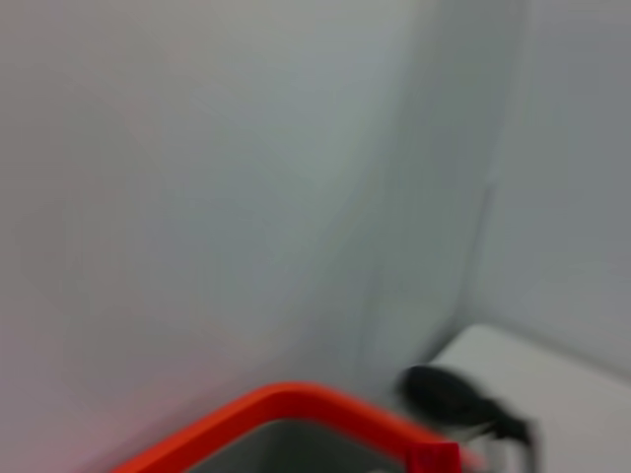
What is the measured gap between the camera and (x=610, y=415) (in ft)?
2.473

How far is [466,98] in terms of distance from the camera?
63.8cm

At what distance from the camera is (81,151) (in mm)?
255

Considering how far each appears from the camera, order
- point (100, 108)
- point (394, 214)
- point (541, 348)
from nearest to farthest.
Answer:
point (100, 108) < point (394, 214) < point (541, 348)

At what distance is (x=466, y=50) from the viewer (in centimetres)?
59.2

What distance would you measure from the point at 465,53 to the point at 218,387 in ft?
1.313

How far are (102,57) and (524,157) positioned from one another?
2.151 ft

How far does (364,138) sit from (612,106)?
419mm

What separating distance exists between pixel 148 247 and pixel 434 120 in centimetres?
35.8

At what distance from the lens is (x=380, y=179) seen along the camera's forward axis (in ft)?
1.693

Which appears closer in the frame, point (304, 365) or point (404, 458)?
point (404, 458)

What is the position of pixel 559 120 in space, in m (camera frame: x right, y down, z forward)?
(0.313, -0.151, 0.758)

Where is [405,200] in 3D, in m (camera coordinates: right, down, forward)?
(0.093, -0.039, 0.582)

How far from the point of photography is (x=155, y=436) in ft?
1.201

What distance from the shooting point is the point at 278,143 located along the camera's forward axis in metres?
0.370

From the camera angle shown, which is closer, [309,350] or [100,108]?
[100,108]

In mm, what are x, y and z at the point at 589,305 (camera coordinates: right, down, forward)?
(369, 86, 800)

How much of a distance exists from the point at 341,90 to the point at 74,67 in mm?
210

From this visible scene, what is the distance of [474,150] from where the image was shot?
28.64 inches

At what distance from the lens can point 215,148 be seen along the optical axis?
0.324 meters

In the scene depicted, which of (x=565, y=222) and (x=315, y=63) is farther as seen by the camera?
(x=565, y=222)

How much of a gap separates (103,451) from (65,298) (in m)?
0.107

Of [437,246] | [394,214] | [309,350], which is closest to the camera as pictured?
[309,350]
